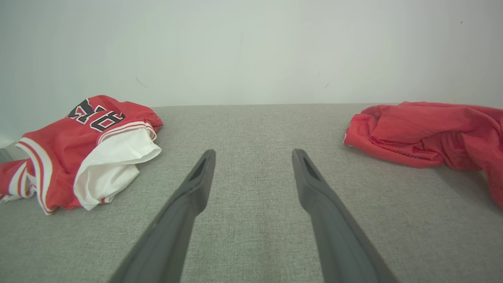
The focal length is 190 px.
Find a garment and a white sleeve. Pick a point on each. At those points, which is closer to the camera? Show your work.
Garment: pixel (74, 148), depth ≈ 23.8 cm
White sleeve: pixel (107, 172), depth ≈ 21.3 cm
Depths: 21.3 < 23.8
Answer: white sleeve
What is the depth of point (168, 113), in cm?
41.8
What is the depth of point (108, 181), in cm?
21.0
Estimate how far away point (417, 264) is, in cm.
16.1
